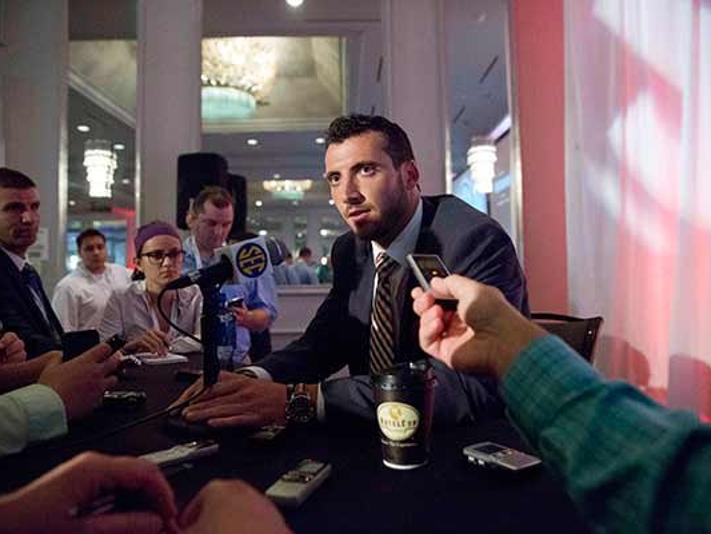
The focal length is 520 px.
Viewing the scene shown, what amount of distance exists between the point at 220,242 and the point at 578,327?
202 cm

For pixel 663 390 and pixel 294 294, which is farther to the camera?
pixel 294 294

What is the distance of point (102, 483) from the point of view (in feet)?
1.65

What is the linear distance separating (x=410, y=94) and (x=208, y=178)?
1.53 m

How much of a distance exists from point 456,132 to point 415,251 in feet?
8.03

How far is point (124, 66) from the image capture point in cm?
380

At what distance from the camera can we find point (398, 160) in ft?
5.64

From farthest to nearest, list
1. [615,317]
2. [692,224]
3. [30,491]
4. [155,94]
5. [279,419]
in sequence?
[155,94] → [615,317] → [692,224] → [279,419] → [30,491]

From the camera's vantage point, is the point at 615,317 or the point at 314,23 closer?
the point at 615,317

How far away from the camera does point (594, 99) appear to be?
2.95 m

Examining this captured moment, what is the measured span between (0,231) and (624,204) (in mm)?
3102

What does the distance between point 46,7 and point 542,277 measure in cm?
413

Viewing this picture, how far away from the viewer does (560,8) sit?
3.59m

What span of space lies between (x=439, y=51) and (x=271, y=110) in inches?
54.2

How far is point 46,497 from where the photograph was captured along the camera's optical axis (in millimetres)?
473

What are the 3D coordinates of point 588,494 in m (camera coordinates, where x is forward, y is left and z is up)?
(0.51, -0.23, -0.22)

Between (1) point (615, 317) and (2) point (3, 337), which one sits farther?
(1) point (615, 317)

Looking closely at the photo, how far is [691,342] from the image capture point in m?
2.24

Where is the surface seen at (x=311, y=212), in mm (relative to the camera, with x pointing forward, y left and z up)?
(3884, 328, 405)

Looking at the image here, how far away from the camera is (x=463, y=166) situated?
13.0 ft

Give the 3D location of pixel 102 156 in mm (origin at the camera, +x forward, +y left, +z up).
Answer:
(3998, 1936, 841)

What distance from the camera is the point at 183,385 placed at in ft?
5.20

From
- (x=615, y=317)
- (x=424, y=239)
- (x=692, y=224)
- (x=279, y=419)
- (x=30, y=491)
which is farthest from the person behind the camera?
(x=615, y=317)
